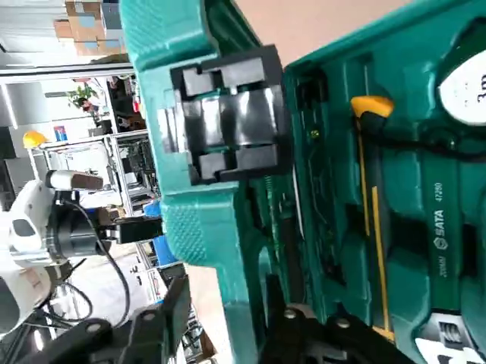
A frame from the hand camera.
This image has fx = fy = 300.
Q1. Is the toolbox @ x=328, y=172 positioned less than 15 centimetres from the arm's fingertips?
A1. no

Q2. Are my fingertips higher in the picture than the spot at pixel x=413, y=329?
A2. yes

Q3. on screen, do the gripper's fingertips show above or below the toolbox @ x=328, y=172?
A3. below

